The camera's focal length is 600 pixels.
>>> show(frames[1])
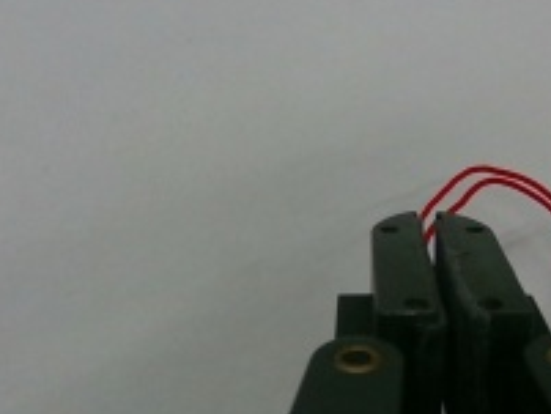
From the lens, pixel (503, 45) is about 7.3 inches away.
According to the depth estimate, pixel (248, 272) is 6.0 inches from the camera.
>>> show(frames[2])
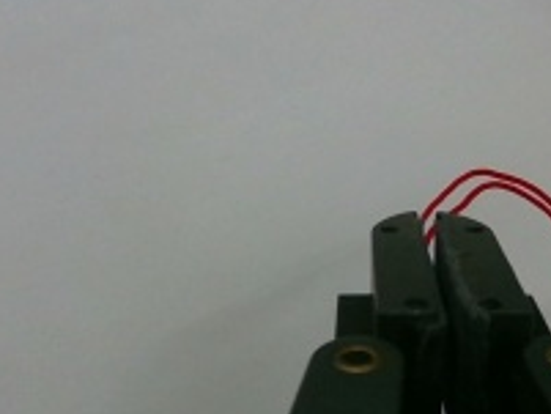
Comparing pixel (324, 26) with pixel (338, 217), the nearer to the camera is pixel (338, 217).
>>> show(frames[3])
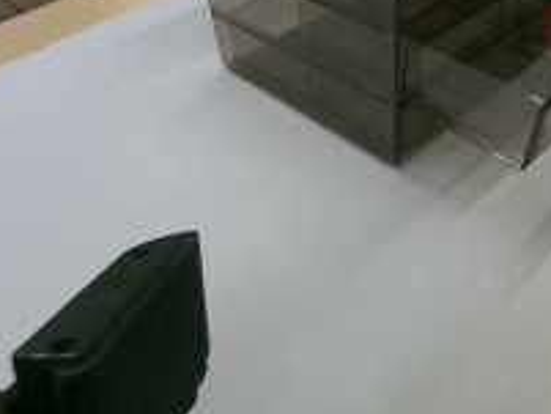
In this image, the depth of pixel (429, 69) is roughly 9.3 inches.
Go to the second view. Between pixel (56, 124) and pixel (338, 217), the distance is 4.7 inches.
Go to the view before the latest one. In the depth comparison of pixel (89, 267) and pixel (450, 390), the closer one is pixel (450, 390).
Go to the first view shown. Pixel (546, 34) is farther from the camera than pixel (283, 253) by 1.3 inches.
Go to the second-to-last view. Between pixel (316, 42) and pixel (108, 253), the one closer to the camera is pixel (108, 253).
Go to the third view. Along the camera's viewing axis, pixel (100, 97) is 14.1 inches out.
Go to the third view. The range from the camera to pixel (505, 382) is 7.9 inches.
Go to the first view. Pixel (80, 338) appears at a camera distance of 5.8 inches.
